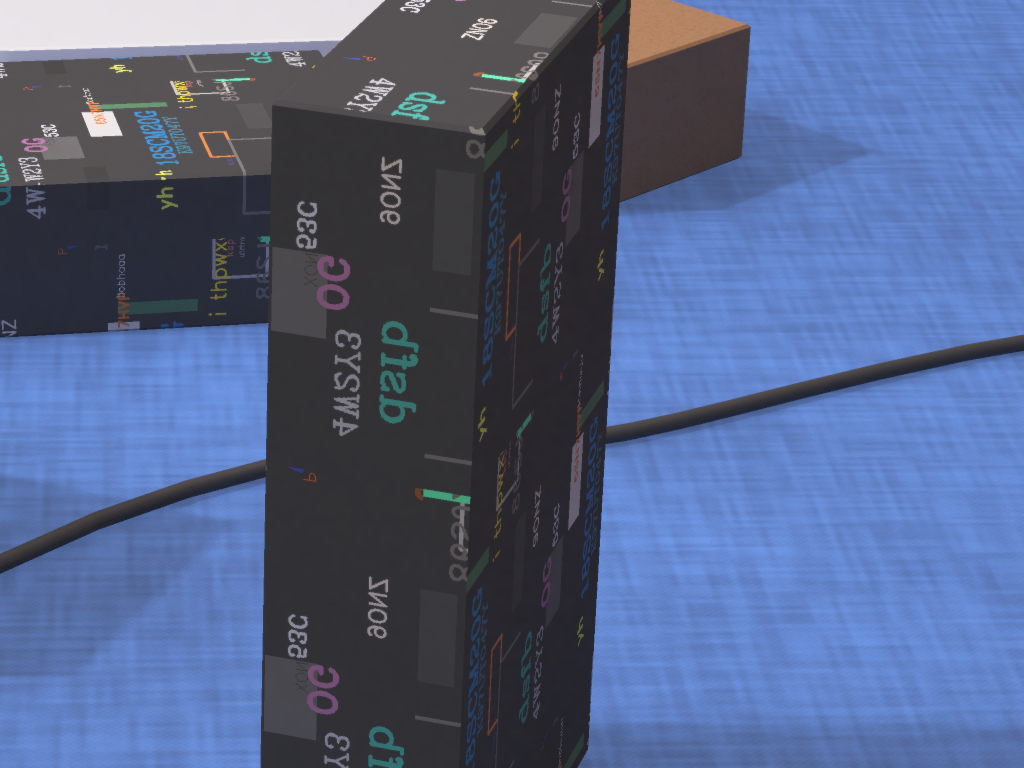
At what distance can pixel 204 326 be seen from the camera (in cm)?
93.6

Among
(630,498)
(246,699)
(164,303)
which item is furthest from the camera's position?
(164,303)

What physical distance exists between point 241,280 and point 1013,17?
347 mm

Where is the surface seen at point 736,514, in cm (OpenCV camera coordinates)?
(5.0, 2.9, 85.2)

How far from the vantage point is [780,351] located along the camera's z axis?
0.937m

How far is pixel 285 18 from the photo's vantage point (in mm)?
1145

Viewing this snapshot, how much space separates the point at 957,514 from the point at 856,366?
8.3cm

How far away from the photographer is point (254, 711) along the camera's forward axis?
76.0cm

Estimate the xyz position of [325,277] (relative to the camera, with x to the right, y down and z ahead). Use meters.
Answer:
(-0.030, -0.017, 0.622)

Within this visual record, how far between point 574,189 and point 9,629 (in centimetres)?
18.6

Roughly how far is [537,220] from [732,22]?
0.409m

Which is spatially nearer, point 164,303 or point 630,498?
point 630,498

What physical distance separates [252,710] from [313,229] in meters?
0.168

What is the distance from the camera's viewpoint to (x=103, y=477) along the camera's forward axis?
2.806 feet

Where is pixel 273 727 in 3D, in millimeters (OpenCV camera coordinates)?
(-41, 59, 658)

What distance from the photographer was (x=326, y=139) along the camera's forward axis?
612 mm

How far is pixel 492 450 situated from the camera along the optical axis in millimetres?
639

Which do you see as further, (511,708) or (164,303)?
(164,303)

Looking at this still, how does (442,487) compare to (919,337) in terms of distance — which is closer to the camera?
(442,487)

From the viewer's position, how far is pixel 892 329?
0.953 m

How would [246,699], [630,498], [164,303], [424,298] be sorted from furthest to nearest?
[164,303] > [630,498] > [246,699] > [424,298]

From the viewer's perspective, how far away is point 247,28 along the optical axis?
1.135m

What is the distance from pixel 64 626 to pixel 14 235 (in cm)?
15.3
